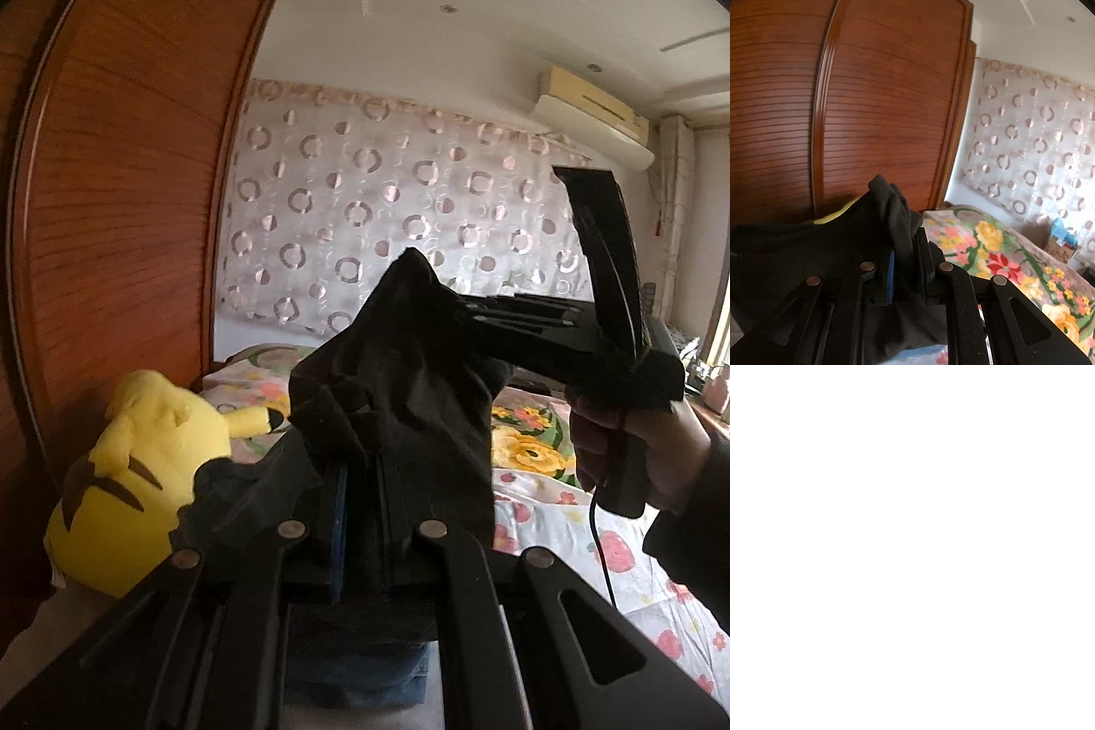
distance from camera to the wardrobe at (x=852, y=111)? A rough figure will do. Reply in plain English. 23 in from the camera.
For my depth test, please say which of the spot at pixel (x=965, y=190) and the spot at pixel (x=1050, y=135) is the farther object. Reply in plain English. The spot at pixel (x=965, y=190) is further.
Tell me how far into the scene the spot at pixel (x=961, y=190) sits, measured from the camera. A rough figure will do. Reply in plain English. Looks like 81 in.
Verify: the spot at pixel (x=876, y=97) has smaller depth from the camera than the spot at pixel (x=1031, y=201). yes
